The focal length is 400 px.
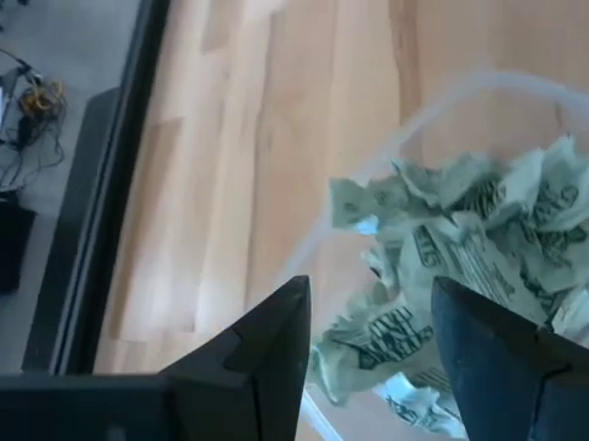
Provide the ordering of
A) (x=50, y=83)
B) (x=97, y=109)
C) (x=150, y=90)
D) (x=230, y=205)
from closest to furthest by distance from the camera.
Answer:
(x=230, y=205) → (x=150, y=90) → (x=97, y=109) → (x=50, y=83)

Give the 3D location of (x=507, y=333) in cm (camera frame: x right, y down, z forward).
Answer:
(3.8, 2.0, 6.7)

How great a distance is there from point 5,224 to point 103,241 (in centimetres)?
236.6

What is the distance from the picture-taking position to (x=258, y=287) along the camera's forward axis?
233mm

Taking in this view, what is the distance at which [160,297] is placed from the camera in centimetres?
27.8

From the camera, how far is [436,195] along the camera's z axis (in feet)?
0.466

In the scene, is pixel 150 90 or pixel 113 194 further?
pixel 150 90

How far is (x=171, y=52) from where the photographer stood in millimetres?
356

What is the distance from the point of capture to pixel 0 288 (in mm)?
2199

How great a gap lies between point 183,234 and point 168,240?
0.047 feet

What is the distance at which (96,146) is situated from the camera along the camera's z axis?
2.163 m

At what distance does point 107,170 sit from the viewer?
331 mm

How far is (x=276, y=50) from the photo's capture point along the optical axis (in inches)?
11.02

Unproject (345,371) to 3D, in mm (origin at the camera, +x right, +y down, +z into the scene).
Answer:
(17, 51, 132)

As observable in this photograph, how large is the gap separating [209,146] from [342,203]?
0.175 m

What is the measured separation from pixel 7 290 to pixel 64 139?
0.871 meters

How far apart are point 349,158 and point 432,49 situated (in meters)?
0.074

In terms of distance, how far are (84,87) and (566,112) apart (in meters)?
2.724

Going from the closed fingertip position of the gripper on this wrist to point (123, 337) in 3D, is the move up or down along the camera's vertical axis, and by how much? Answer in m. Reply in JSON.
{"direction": "down", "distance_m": 0.062}

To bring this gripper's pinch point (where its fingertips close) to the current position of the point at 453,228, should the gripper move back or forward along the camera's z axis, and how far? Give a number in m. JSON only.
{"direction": "forward", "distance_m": 0.022}

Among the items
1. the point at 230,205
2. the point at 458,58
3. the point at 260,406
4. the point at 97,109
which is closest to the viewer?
the point at 260,406

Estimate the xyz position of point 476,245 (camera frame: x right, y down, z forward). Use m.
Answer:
(0.061, 0.008, 0.127)

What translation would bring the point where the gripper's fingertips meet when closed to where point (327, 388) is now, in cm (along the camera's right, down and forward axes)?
(-1.0, 4.0, 3.2)

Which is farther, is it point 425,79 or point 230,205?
point 230,205

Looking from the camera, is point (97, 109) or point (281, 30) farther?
point (97, 109)

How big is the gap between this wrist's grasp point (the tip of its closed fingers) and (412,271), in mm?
30

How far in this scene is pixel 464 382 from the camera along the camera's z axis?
8.1 cm
